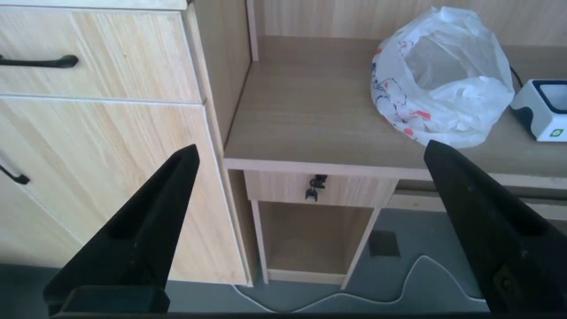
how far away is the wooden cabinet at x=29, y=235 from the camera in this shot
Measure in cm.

78.0

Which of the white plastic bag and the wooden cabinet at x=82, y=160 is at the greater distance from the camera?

white plastic bag

